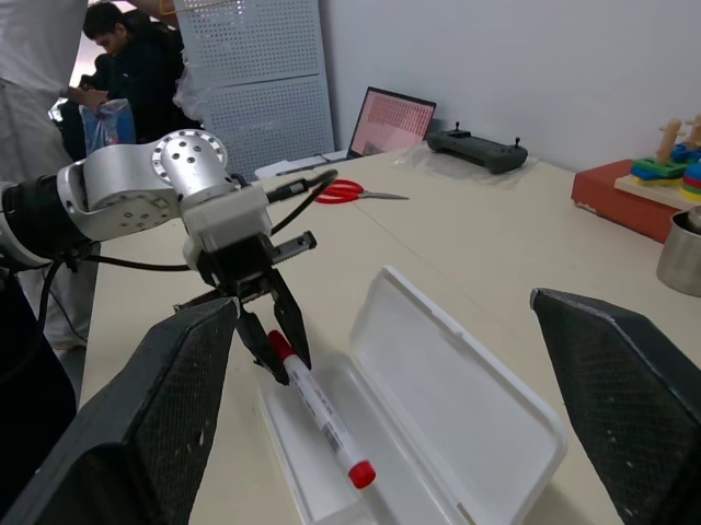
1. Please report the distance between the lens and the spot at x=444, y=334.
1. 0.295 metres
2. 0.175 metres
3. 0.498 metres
1.
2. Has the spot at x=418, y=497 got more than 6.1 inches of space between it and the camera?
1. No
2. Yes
2.
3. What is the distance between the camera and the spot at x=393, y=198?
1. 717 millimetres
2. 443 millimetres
1.
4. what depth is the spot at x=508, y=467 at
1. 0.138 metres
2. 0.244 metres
2.
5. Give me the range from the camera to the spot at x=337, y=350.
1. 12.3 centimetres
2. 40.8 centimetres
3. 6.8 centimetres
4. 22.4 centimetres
2.
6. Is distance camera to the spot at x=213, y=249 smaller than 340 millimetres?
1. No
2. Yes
2.
